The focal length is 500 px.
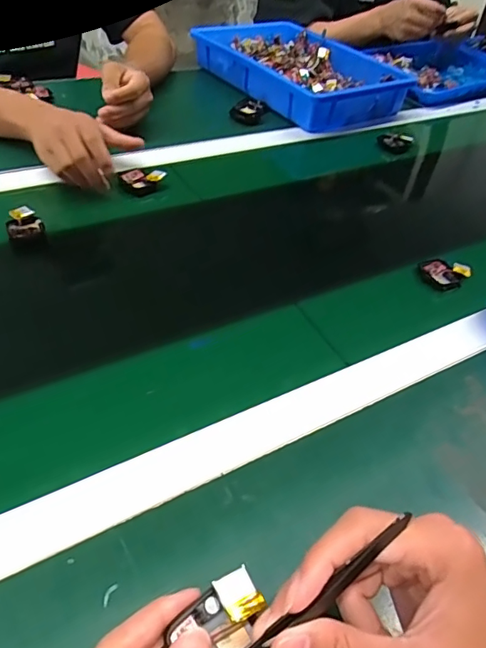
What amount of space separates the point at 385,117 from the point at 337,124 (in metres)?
0.127

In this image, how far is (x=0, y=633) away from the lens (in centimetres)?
28.2

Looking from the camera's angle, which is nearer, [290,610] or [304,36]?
[290,610]

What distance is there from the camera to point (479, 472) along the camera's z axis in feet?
1.269

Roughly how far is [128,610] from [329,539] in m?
0.147

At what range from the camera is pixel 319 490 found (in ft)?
1.191

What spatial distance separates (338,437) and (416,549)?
164mm

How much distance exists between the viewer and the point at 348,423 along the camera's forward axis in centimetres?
40.3

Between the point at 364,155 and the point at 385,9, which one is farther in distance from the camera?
the point at 385,9

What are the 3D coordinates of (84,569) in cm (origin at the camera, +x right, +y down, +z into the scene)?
(-9.8, 15.3, 31.1)

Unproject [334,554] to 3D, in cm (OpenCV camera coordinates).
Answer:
(4.1, 10.3, 22.4)

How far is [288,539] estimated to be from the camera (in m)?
0.338

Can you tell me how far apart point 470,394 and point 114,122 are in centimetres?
55.8

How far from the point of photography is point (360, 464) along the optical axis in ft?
1.222

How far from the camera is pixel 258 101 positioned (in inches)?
33.53

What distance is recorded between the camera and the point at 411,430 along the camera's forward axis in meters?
0.403

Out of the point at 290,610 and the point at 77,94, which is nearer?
the point at 290,610

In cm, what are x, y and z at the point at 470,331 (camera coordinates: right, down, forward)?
(23.9, 0.8, 52.5)

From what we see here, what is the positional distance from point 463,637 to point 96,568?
0.211 m

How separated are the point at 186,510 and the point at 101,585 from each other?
6.9cm

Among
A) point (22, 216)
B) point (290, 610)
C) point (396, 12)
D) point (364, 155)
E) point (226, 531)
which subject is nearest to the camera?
point (290, 610)

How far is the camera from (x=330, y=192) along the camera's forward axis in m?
1.640

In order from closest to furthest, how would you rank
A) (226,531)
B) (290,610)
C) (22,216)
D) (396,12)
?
(290,610), (226,531), (22,216), (396,12)
